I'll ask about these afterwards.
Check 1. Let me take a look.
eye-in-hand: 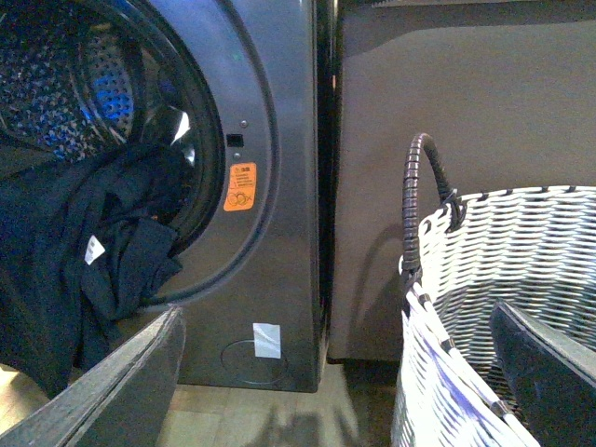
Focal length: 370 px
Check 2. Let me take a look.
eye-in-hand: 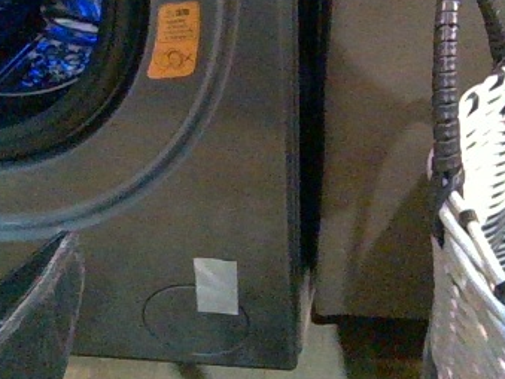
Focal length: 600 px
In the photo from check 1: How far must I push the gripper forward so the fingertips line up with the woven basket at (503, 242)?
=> about 28.8 cm
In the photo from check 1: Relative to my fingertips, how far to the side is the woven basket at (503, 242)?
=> 22.9 cm right
